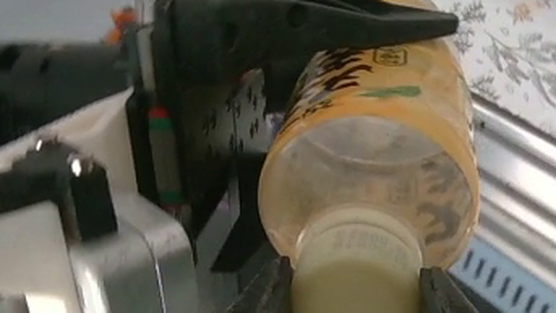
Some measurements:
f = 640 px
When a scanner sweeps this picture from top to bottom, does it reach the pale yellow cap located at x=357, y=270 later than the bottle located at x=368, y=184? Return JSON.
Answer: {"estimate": "yes"}
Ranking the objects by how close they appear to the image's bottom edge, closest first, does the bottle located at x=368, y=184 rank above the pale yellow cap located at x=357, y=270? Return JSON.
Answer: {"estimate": "no"}
